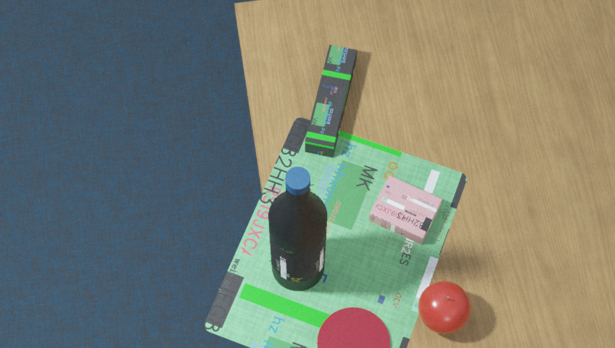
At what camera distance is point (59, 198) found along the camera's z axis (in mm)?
2314

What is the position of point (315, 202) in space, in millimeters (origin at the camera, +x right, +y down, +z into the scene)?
(10, 36, 1367)

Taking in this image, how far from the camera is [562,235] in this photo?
159.2 cm

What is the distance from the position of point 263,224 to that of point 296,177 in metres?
0.312

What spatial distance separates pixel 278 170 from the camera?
163.3cm

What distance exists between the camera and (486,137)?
65.32 inches

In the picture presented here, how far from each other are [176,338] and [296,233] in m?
0.889

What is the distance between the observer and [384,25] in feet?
5.718

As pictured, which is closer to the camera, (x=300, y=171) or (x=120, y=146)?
(x=300, y=171)

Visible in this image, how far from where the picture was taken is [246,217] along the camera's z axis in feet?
7.542

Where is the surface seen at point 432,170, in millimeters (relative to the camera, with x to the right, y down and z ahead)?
(187, -6, 1635)

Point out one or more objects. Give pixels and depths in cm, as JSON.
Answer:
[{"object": "bottle", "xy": [297, 233], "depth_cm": 137.3}]

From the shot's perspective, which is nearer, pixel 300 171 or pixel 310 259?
pixel 300 171

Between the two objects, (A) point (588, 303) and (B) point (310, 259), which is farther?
(A) point (588, 303)

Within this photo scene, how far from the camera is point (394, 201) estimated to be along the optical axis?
5.197 feet

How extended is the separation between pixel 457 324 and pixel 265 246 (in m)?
0.299

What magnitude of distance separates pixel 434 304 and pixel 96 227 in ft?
3.334

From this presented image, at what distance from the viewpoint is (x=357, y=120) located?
167.0 cm
